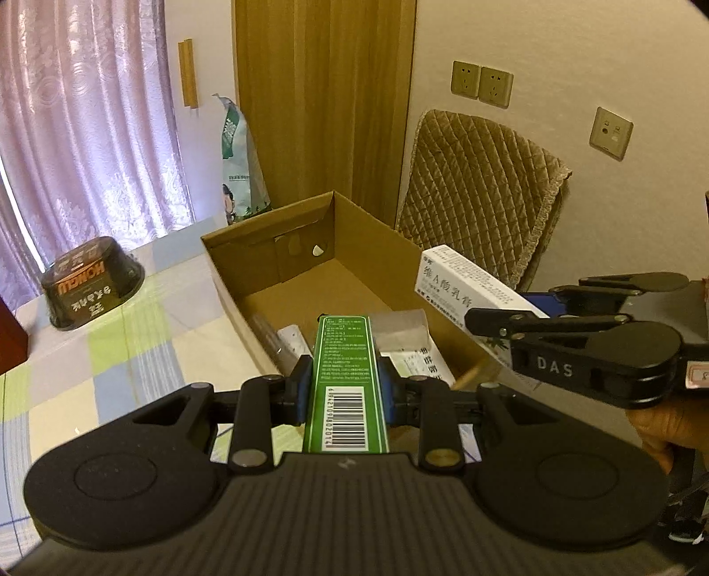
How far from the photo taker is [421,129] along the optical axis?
781mm

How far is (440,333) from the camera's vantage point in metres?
0.403

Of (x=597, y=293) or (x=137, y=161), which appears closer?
(x=597, y=293)

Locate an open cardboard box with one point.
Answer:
(266, 249)

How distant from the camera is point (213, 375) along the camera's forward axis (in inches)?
15.31

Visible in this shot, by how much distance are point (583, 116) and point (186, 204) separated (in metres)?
1.518

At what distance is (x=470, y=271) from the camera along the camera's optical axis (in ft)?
0.750

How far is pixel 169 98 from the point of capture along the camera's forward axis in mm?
1040

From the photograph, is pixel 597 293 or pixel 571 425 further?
pixel 597 293

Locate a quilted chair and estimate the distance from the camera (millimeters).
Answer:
[482, 194], 718 millimeters

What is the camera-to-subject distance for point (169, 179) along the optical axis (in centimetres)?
126.0

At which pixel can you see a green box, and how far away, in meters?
[346,368], 0.131 meters

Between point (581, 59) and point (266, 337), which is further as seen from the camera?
point (581, 59)

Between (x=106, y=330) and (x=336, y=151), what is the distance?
2.158 ft

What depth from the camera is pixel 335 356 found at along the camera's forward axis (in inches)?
5.43

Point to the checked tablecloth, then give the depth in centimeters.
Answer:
[133, 354], 39.9 centimeters

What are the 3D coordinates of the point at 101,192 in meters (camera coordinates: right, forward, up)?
(-1.058, 1.093, 0.392)

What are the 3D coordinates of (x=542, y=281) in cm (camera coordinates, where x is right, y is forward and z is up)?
(50.1, 74.5, 0.4)

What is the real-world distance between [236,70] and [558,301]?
0.647m

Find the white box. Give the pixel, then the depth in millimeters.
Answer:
(461, 282), 223 millimeters

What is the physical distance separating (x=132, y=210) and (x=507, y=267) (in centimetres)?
146.1

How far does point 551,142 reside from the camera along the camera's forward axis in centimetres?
57.5

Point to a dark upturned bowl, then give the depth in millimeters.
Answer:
[93,282], 423 millimeters
